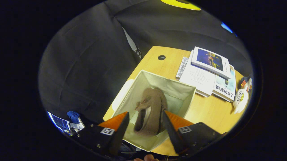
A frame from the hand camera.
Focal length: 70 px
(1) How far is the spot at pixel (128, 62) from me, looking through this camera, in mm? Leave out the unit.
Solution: 910
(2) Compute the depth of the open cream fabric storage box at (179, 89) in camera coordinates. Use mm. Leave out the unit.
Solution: 234
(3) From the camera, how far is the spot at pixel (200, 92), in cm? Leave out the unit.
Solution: 25.6
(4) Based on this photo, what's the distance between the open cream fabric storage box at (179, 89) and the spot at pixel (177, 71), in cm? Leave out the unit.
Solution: 21.6
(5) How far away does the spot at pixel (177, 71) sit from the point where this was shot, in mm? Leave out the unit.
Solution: 408
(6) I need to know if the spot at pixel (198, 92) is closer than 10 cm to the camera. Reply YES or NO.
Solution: NO
